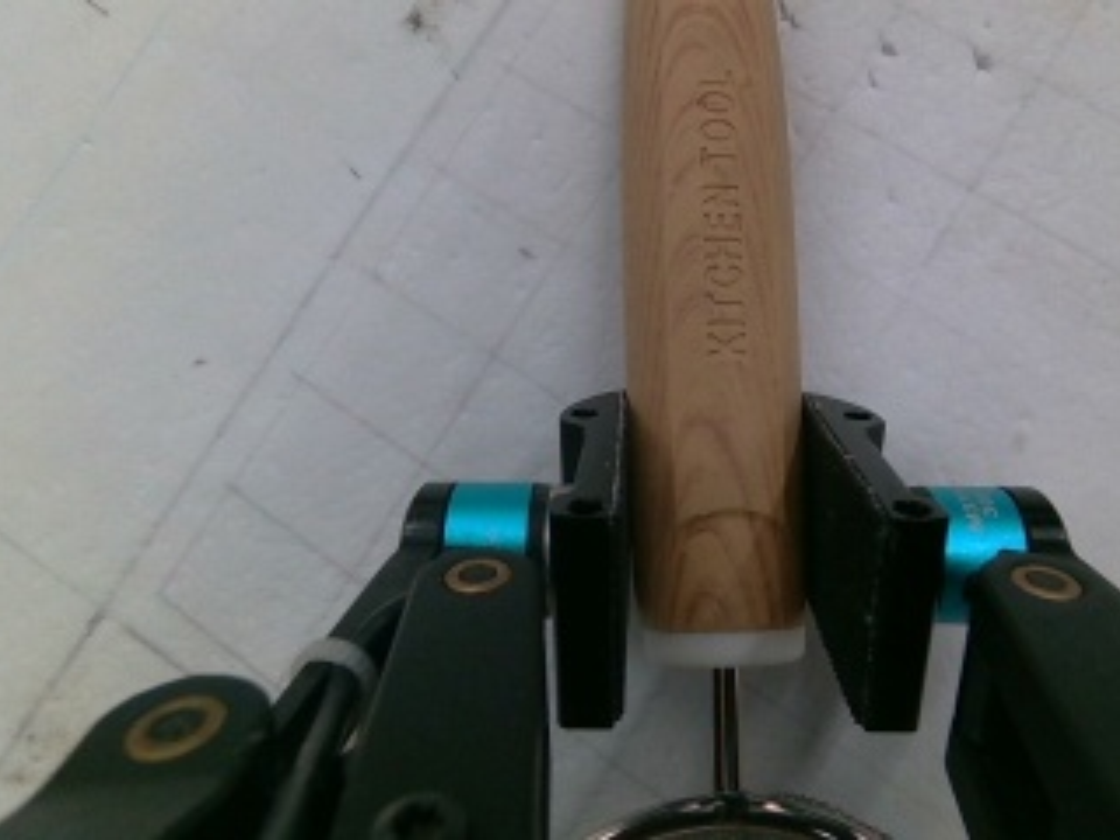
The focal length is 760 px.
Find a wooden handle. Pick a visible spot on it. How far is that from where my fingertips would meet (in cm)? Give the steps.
Where the fingertips would meet: at (705, 470), depth ≈ 11.4 cm
Wooden handle: at (708, 222), depth ≈ 8.7 cm
Ahead = object depth - fingertip depth = 8.7 - 11.4 = -2.7 cm
Right of the fingertips ≈ -0.2 cm
Down from the fingertips ≈ -3.0 cm
Total distance = √(ahead² + right² + down²) = √((-2.7)² + (-0.2)² + (-3.0)²) = 4.0 cm
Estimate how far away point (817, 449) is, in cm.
8.5
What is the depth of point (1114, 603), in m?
0.064
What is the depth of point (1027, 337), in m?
0.109
